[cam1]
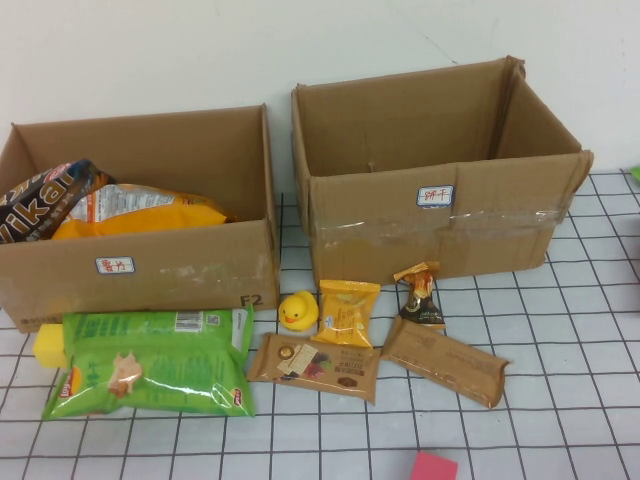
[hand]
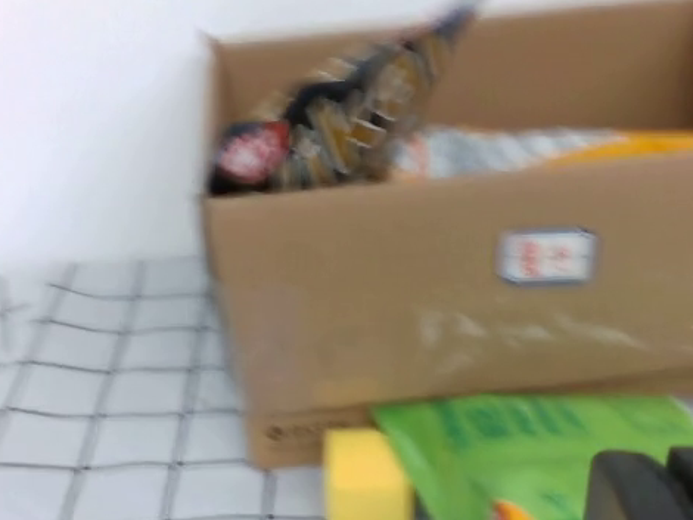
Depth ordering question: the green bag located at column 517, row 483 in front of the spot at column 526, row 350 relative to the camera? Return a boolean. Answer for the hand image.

true

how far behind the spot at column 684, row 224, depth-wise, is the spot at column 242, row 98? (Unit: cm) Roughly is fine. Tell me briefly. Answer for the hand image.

Close to 16 centimetres.

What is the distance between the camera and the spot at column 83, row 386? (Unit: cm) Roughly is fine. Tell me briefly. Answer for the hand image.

Roughly 51 centimetres.

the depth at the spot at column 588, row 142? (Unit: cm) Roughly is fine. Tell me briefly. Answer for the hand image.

It's roughly 45 centimetres from the lens.

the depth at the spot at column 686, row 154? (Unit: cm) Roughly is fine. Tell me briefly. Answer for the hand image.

Depth: 37 centimetres.

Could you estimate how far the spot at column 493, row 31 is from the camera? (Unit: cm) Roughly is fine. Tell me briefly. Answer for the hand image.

Approximately 55 centimetres.

